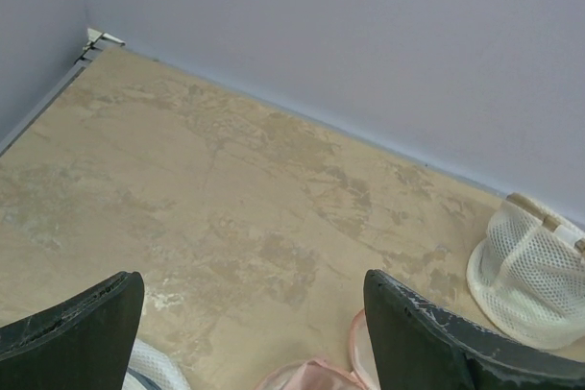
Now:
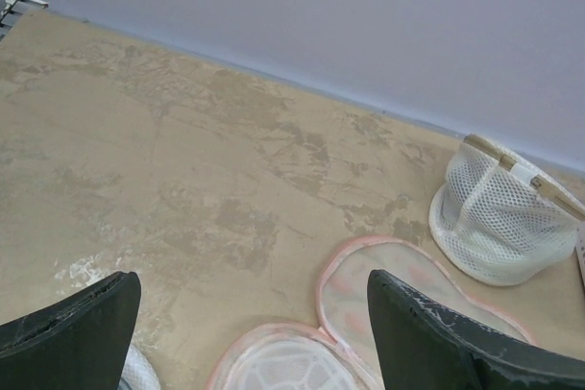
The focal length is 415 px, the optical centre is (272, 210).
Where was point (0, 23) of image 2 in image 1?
[82, 57]
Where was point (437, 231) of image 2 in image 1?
[475, 286]
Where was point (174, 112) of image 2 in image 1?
[228, 148]
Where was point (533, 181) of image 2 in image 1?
[578, 244]
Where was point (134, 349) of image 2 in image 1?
[173, 367]
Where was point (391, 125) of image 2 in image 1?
[433, 178]
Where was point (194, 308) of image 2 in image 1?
[232, 335]
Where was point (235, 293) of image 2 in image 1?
[273, 325]
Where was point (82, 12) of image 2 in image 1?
[154, 51]
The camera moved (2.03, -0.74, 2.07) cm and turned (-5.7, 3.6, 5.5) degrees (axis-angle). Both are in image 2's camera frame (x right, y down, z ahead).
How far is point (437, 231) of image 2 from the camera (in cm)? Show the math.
Match in image 1: (475, 286)
Lens distortion: small
With the camera's turn undone = (475, 286) rotated by (5.7, -3.6, -5.5) degrees = (446, 225)
Shift in x = 446 - 437 = 9 px, too small to triangulate
Depth: about 52.2 cm
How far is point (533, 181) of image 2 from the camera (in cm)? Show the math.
Match in image 1: (578, 244)
Lens distortion: small
With the camera's turn undone = (578, 244) rotated by (5.7, -3.6, -5.5) degrees = (539, 175)
Shift in x = 539 - 533 = 6 px, too small to triangulate
Depth: about 43.1 cm
